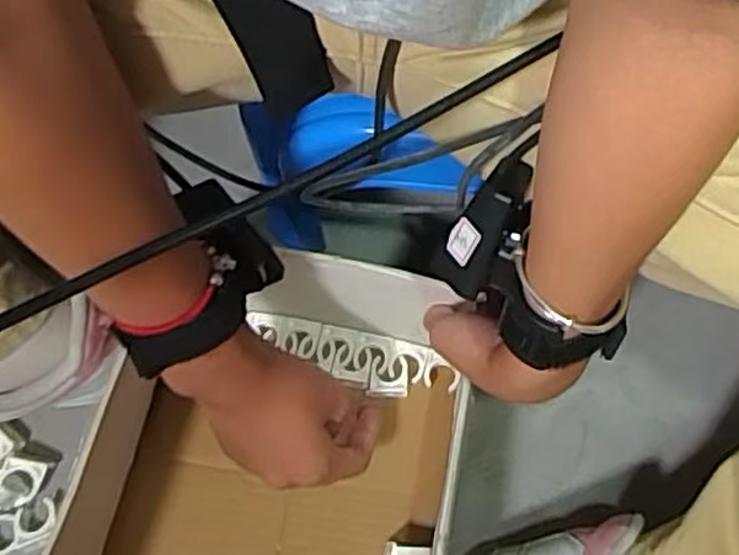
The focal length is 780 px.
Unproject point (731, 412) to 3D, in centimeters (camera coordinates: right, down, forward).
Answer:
(26.2, 9.9, 54.6)

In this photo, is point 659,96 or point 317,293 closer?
point 659,96

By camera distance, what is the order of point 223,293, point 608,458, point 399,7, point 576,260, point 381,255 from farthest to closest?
point 381,255, point 608,458, point 223,293, point 576,260, point 399,7

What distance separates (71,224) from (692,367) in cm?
43.3

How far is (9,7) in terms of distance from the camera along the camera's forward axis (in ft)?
0.882

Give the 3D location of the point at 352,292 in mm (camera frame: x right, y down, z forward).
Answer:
(-9, 8, 520)

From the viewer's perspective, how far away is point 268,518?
22.21 inches

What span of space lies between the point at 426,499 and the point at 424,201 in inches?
8.10

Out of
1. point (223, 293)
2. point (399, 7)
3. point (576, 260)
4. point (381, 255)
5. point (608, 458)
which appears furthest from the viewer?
point (381, 255)

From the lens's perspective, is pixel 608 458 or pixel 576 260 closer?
pixel 576 260

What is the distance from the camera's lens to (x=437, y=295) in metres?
0.490

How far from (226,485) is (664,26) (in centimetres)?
45.1

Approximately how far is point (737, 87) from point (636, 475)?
0.386 meters

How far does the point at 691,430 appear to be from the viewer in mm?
548

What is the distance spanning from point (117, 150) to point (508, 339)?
7.23 inches

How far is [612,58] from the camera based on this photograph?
233 mm

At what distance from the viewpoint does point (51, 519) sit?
0.580 metres

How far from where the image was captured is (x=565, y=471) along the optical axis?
55.0 centimetres

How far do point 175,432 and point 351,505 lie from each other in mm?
129

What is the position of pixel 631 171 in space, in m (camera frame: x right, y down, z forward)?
(0.089, -0.036, 0.254)

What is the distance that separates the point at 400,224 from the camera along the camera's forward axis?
0.620 meters

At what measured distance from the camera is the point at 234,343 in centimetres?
42.3
